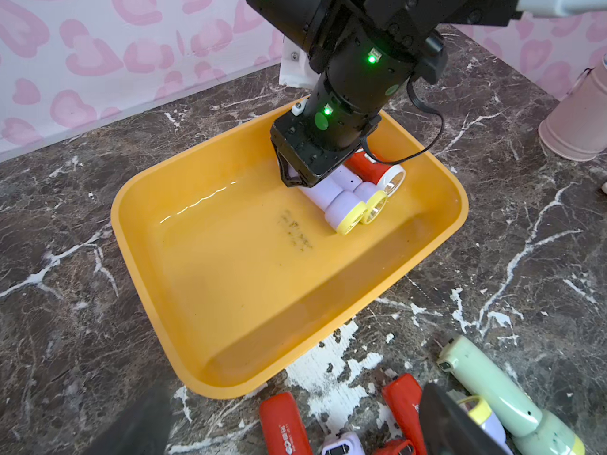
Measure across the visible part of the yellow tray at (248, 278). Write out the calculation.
True size ≈ 24.9 cm
Edge pixels: (217, 135), (347, 320)
Apparent size = sqrt((347 - 217)^2 + (320 - 135)^2) = 226 px
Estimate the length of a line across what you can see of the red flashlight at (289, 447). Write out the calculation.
True size ≈ 3.4 cm
Edge pixels: (268, 453), (308, 442)
Apparent size = sqrt((308 - 268)^2 + (453 - 442)^2) = 41 px
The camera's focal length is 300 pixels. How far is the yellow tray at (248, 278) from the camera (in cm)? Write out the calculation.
Depth = focal length * true size / apparent size = 300 * 24.9 / 226 = 33.1 cm
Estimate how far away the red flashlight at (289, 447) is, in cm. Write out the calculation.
Depth = focal length * true size / apparent size = 300 * 3.4 / 41 = 24.9 cm
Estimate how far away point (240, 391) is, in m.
0.235
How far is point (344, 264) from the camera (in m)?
0.365
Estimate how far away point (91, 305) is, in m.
0.334
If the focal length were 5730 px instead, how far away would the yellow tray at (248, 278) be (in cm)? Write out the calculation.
Depth = focal length * true size / apparent size = 5730 * 24.9 / 226 = 631.3 cm
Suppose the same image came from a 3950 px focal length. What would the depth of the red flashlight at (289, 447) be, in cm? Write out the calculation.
Depth = focal length * true size / apparent size = 3950 * 3.4 / 41 = 327.6 cm
